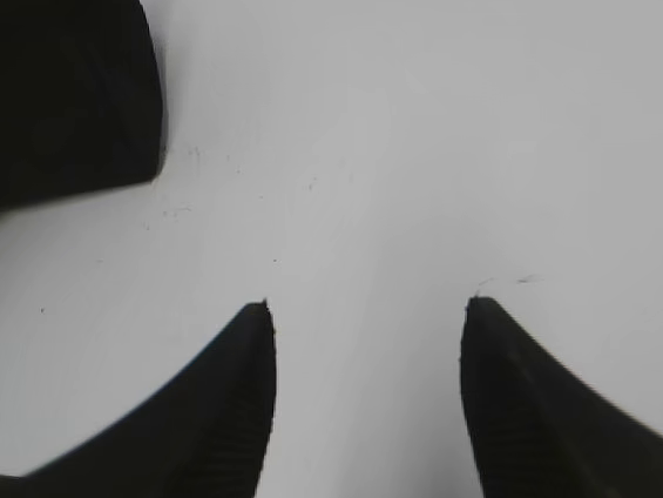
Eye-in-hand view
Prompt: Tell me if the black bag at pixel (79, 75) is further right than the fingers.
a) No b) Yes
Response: a)

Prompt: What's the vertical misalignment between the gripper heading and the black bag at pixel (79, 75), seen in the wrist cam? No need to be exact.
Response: 1cm up

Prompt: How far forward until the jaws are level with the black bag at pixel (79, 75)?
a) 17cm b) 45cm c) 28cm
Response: c)

